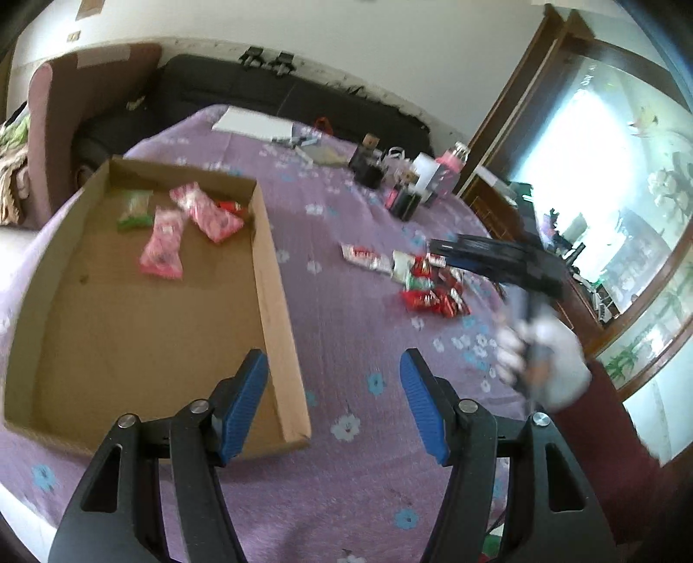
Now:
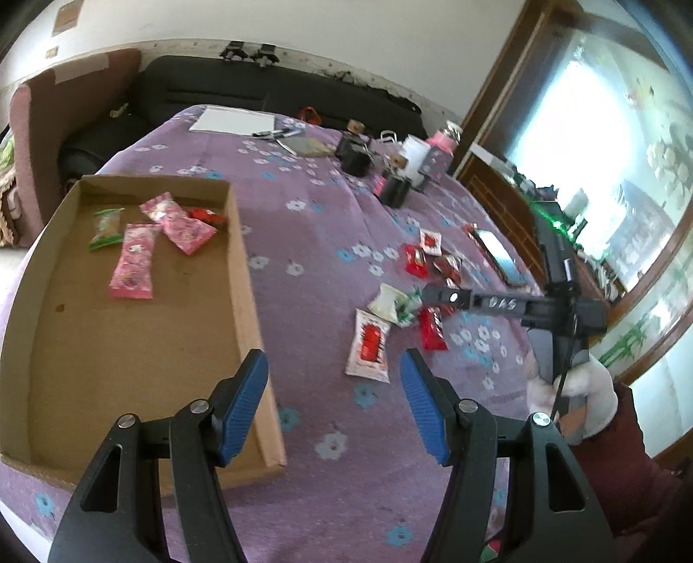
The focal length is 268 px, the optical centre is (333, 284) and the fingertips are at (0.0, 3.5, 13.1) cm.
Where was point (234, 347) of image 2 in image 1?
[260, 331]
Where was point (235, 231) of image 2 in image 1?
[261, 226]
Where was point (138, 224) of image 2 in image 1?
[167, 209]
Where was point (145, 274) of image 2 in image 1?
[175, 256]
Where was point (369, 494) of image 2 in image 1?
[380, 476]
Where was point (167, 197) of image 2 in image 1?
[196, 187]
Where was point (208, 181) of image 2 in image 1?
[235, 177]
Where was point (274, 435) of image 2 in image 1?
[300, 409]
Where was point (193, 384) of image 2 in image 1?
[218, 364]
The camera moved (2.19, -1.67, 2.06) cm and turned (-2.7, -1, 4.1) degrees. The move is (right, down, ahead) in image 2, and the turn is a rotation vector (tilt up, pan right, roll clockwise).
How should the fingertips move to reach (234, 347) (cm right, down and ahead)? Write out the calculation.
In image 1: (260, 331)
Lens distortion: too large to triangulate
Estimated depth ≈ 19.4 cm
Right of the camera ≈ -7.7 cm
Down from the camera ≈ 4.9 cm
Offset = (right, down, depth) − fingertips = (-7.7, 4.9, 19.4) − (0.0, 3.5, 13.1) = (-7.7, 1.4, 6.3) cm
If I closed now, would that point be between the fingertips? no
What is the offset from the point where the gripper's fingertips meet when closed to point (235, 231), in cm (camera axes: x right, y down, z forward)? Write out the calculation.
In image 1: (261, 226)
Lens distortion: too large to triangulate
Estimated depth ≈ 23.8 cm
Right of the camera ≈ -9.3 cm
Down from the camera ≈ -5.0 cm
Offset = (right, down, depth) − fingertips = (-9.3, -5.0, 23.8) − (0.0, 3.5, 13.1) = (-9.3, -8.5, 10.7) cm
If I closed now, would that point be between the fingertips? no
